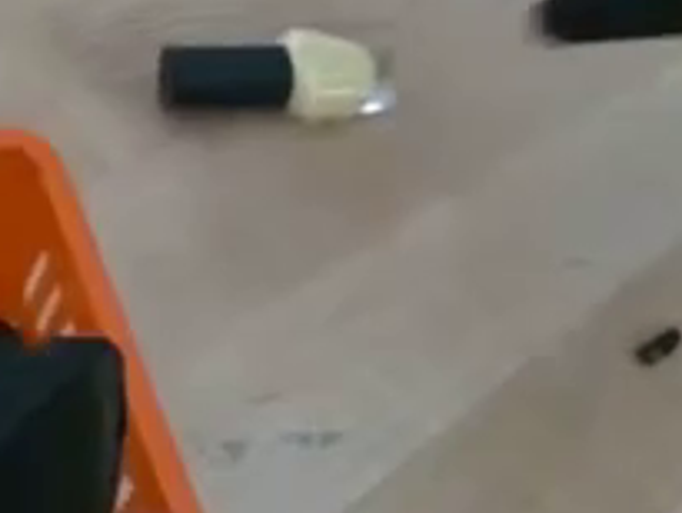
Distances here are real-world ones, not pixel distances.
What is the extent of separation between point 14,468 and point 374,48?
239mm

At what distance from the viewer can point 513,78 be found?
1.037ft

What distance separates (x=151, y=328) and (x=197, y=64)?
0.068 m

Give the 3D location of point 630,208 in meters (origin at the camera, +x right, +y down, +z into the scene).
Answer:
(0.082, -0.014, 0.304)

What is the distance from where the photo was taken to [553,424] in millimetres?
259

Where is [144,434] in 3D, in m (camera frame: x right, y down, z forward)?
(-0.029, 0.026, 0.164)

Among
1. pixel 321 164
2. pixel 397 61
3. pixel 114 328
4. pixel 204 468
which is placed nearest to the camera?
pixel 114 328

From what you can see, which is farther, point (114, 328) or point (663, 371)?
point (663, 371)

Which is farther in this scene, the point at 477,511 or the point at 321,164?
the point at 321,164

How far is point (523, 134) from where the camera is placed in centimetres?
30.5

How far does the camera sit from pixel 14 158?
0.597ft

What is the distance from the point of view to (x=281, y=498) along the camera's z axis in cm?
22.8

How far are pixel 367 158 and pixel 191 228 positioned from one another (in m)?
0.054

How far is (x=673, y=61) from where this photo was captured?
344mm

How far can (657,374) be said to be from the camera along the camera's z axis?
27.6cm

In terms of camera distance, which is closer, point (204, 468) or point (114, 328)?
point (114, 328)

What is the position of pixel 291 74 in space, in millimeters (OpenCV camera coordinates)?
(-12, -46, 269)

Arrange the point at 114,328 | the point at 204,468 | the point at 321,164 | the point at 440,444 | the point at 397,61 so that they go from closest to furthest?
the point at 114,328, the point at 204,468, the point at 440,444, the point at 321,164, the point at 397,61

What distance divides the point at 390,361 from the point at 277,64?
79 millimetres

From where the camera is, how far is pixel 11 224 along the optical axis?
18.8 centimetres

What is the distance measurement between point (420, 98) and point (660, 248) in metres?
0.078

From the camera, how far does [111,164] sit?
0.839 feet
